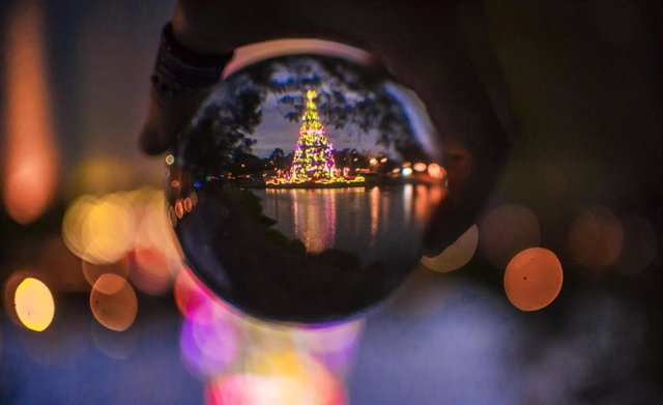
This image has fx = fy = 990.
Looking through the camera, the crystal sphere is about 0.275 metres away.
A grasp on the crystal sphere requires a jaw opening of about 0.080 metres.
